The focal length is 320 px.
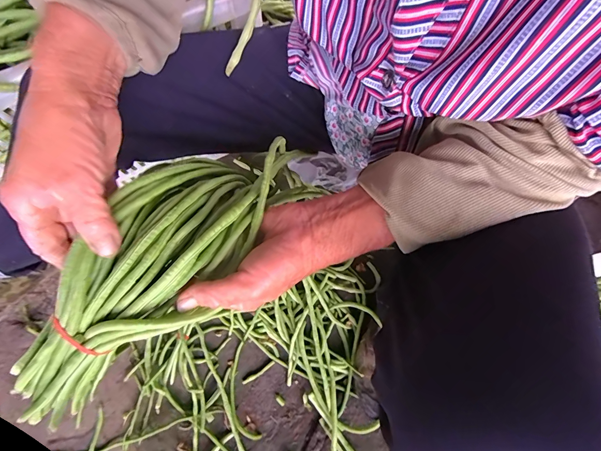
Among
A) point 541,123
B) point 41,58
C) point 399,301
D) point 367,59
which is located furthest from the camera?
point 399,301

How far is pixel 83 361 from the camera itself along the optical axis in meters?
0.221

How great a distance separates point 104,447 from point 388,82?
640 millimetres

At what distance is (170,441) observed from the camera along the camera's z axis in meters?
0.506

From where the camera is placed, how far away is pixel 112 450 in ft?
1.603

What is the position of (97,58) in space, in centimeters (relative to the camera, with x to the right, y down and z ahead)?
(-13.4, -11.1, 20.7)

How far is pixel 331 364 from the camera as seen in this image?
514 millimetres

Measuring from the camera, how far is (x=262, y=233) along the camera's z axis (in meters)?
0.258

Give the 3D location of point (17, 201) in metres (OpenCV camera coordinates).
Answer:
(-0.175, -0.015, 0.196)

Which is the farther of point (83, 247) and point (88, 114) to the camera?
point (83, 247)

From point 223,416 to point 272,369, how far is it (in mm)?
102

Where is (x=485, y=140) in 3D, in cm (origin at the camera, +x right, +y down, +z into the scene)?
(14.0, -6.4, 23.7)

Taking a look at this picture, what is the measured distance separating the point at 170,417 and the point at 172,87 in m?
0.502

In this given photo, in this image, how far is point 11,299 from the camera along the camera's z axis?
0.531 meters

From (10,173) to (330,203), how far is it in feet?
0.691

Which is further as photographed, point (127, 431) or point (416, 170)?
point (127, 431)

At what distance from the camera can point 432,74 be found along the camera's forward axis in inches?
8.69

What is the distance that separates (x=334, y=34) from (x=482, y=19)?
0.127 m

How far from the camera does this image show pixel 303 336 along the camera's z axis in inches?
20.33

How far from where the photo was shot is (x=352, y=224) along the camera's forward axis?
0.241m

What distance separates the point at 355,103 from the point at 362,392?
40.9 cm

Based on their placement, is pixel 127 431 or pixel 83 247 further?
pixel 127 431

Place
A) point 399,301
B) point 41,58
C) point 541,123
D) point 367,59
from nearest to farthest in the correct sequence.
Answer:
point 41,58
point 541,123
point 367,59
point 399,301
